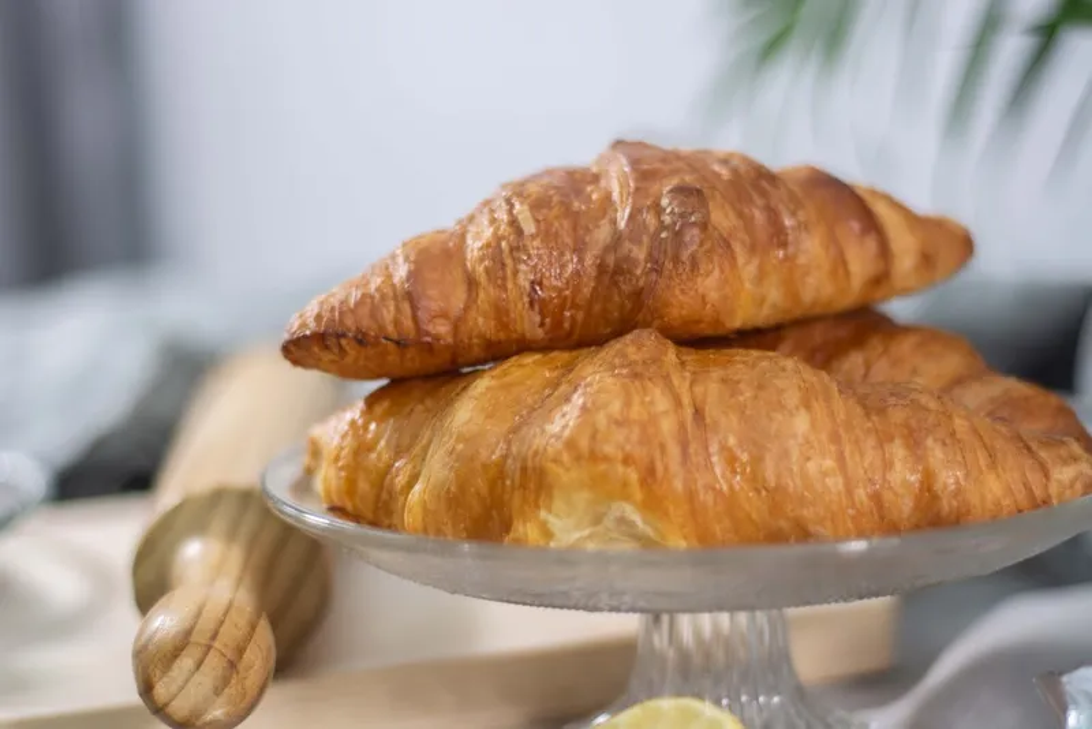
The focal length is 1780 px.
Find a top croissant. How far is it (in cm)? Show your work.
Location: (625, 262)
Edge pixels: (292, 322), (958, 224)
Apparent size = √((958 - 292)² + (322 - 224)²) = 673 px
True size ≈ 16.0 cm
Depth = focal length · true size / apparent size = 1780 · 16.0 / 673 = 42.3 cm
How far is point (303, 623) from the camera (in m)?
0.493
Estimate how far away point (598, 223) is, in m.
0.421
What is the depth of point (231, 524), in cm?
50.9
